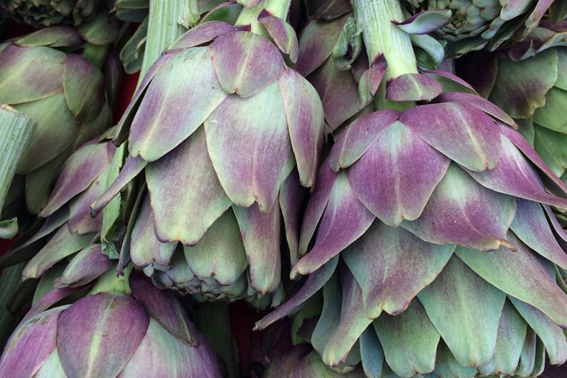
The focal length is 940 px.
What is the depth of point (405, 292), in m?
0.349
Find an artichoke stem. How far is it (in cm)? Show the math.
Location: (113, 282)
Endpoints: (88, 293), (129, 276)
Apparent size = sqrt((129 - 88)^2 + (293 - 276)^2) = 44 px
True size ≈ 1.9 cm
Depth = focal length * true size / apparent size = 940 * 1.9 / 44 = 40.6 cm
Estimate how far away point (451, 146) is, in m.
0.358
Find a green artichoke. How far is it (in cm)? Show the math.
Location: (219, 161)
Endpoints: (204, 298), (236, 27)
Apparent size = sqrt((236 - 204)^2 + (298 - 27)^2) = 273 px
True size ≈ 10.7 cm
Depth = focal length * true size / apparent size = 940 * 10.7 / 273 = 36.8 cm
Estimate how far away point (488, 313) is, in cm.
35.6
